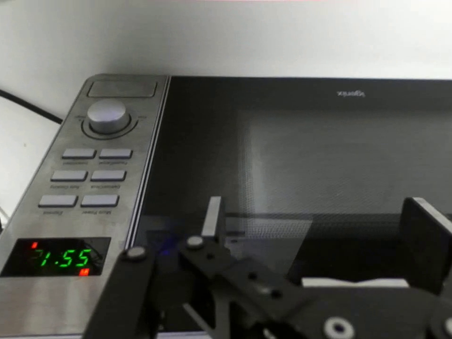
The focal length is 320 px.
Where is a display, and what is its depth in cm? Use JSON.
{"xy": [51, 257], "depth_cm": 19.0}
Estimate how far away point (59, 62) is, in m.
0.326
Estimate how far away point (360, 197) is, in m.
0.232
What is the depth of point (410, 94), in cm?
32.5
